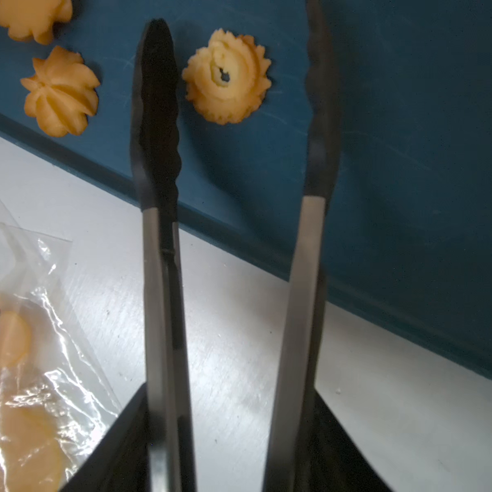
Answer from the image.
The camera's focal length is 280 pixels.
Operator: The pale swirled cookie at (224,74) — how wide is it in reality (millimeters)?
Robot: 39 millimeters
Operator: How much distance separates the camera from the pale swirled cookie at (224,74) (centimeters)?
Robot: 13.6 centimeters
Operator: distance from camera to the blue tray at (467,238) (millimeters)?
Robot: 128 millimeters
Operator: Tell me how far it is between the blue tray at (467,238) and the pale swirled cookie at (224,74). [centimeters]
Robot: 13.6 centimeters
